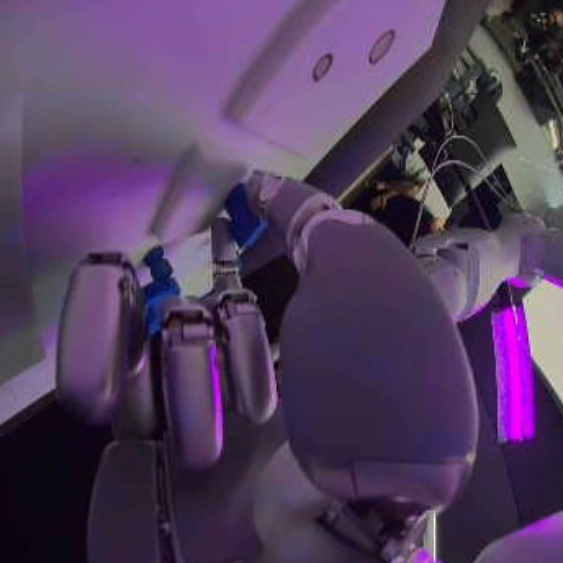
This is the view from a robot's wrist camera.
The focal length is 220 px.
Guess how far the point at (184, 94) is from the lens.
Close to 0.06m.
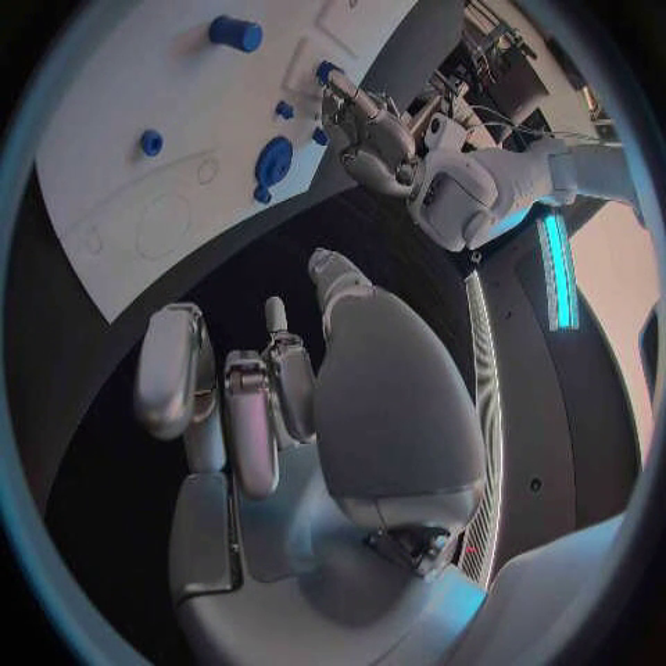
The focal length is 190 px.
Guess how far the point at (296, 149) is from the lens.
Close to 0.23m.
